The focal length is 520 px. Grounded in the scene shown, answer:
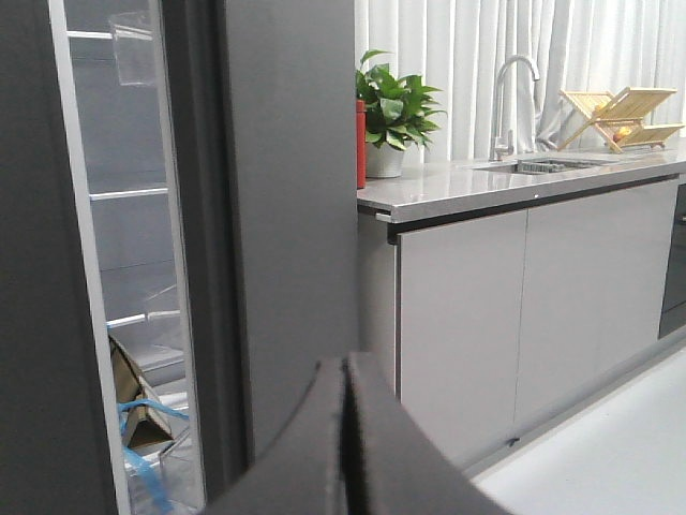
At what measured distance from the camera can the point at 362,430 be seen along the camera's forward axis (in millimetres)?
84

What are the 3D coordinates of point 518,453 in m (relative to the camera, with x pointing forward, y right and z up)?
(1.732, 0.560, -0.677)

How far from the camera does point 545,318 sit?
1.647 meters

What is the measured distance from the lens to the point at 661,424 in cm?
191.2

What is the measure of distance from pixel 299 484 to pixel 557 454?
1920 mm

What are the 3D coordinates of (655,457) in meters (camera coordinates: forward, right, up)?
(1.755, 1.023, -0.700)

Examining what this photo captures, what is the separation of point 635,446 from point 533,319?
25.43 inches

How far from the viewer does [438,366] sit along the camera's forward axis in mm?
1323

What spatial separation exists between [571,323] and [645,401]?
58.6 cm

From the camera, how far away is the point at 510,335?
5.023 ft

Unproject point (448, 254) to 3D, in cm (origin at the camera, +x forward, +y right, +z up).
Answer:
(129.5, 25.0, -2.1)

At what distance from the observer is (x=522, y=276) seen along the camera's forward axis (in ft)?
4.990

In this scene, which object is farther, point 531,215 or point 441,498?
point 531,215

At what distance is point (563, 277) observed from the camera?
5.497ft

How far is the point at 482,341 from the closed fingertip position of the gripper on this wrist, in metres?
1.394

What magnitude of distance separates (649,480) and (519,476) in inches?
16.52

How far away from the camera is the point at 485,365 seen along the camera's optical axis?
1.463m

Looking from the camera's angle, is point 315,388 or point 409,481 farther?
point 315,388

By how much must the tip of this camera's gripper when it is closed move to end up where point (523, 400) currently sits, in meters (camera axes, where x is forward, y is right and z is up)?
(1.527, 0.549, -0.448)

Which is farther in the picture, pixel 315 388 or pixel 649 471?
pixel 649 471

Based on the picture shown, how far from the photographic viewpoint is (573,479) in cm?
163.6

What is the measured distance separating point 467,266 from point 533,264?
0.313m

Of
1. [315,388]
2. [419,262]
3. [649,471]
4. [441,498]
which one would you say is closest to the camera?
[441,498]

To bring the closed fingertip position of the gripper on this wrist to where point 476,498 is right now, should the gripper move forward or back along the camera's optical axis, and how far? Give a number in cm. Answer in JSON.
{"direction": "back", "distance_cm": 5.2}

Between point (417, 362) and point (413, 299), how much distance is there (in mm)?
159

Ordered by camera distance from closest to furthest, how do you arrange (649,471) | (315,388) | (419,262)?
(315,388)
(419,262)
(649,471)
